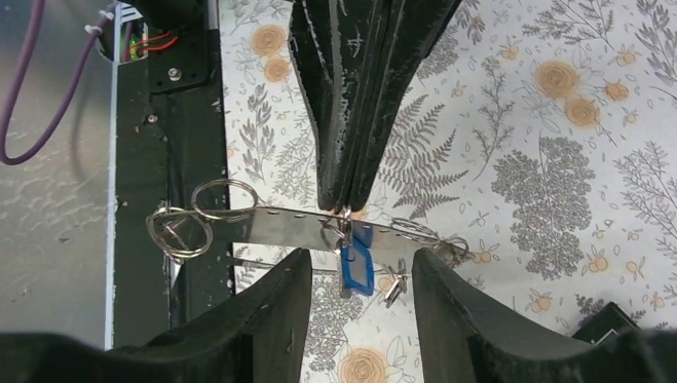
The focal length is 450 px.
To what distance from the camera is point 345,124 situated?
13.7 centimetres

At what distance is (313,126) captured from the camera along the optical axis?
0.167m

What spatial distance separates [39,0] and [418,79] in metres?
0.341

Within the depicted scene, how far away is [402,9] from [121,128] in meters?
0.447

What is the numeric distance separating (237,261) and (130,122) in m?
0.204

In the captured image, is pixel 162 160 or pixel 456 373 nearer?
pixel 456 373

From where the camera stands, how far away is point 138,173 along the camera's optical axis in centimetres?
47.6

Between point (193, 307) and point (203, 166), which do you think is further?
point (203, 166)

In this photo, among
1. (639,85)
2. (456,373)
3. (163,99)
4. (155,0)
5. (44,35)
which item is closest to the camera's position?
(456,373)

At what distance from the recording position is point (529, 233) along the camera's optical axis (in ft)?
1.250

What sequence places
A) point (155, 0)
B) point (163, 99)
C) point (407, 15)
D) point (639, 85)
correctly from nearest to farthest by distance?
point (407, 15) → point (639, 85) → point (155, 0) → point (163, 99)

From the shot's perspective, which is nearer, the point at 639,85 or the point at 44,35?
the point at 639,85

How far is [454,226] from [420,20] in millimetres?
289

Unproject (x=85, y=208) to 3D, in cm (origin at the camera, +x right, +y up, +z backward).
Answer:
(-26.4, -1.9, -47.7)

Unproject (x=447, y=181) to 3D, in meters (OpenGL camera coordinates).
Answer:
(0.102, 0.009, -0.410)

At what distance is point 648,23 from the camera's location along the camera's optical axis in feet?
1.365

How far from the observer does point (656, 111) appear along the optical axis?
390 mm

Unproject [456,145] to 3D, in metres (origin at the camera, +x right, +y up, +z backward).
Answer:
(0.113, 0.044, -0.419)

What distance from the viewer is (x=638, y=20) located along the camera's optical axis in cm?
41.9

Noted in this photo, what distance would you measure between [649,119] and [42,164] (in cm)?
62.3

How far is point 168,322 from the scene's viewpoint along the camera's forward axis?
420 mm

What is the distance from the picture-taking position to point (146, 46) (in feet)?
1.707
